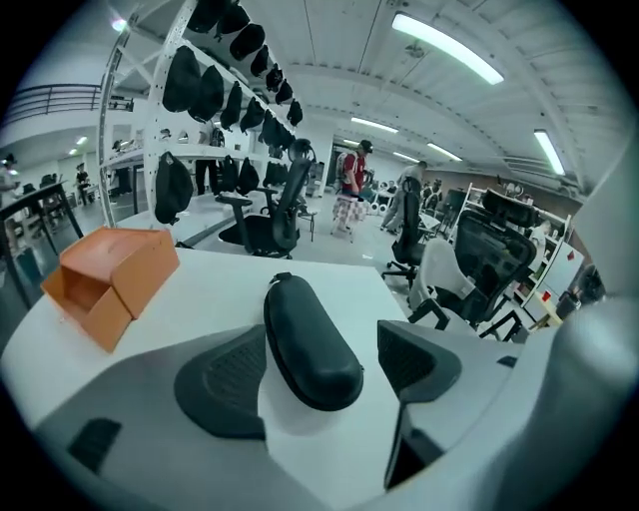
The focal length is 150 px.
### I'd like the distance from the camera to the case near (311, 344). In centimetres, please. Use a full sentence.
The distance from the camera to the case near (311, 344) is 12.3 cm.

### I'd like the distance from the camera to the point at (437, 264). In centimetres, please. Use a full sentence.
The distance from the camera to the point at (437, 264) is 70.4 cm.

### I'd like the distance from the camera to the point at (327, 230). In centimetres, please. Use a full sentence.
The distance from the camera to the point at (327, 230) is 263.2 cm.

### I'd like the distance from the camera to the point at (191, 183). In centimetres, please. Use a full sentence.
The distance from the camera to the point at (191, 183) is 43.8 cm.

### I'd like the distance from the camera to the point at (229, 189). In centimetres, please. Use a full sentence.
The distance from the camera to the point at (229, 189) is 75.7 cm.

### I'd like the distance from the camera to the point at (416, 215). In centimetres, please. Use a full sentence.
The distance from the camera to the point at (416, 215) is 116.9 cm.

